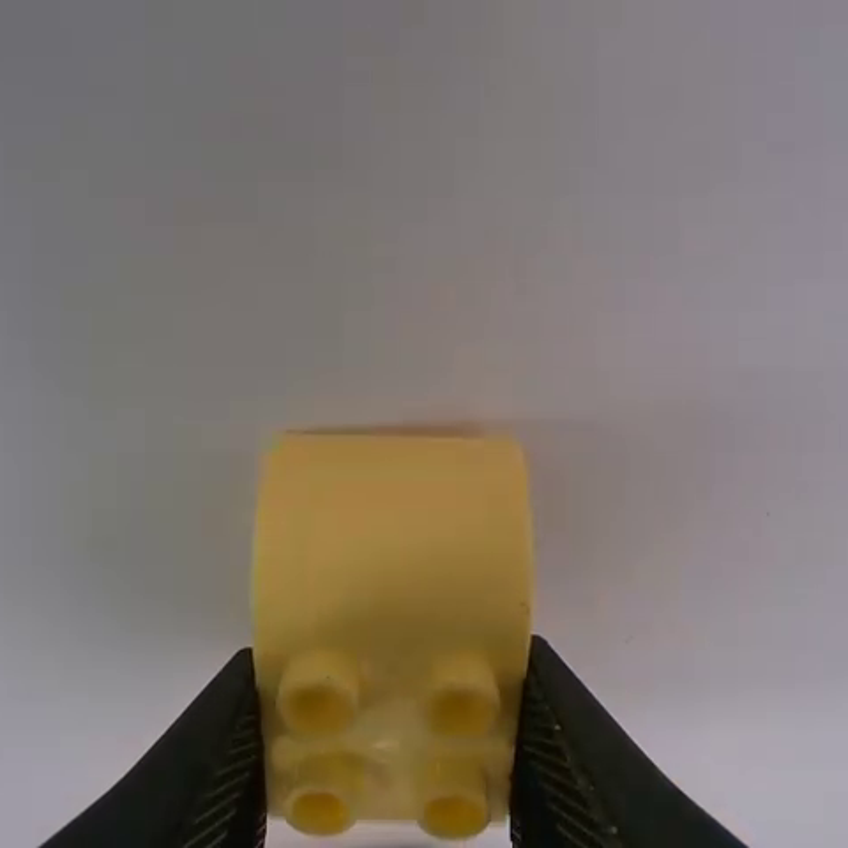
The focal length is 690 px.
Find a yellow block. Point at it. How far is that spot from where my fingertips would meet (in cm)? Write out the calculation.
Where the fingertips would meet: at (389, 680), depth ≈ 9.5 cm
Yellow block: at (393, 543), depth ≈ 7.9 cm
Forward = object depth − fingertip depth = 7.9 − 9.5 = -1.6 cm
Right of the fingertips ≈ 0.0 cm
Down from the fingertips ≈ -2.2 cm
Straight-line distance = √(forward² + right² + down²) = √((-1.6)² + 0.0² + (-2.2)²) = 2.7 cm
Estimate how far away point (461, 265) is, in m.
0.082
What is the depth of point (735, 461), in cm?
10.3
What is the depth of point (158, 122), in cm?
7.0
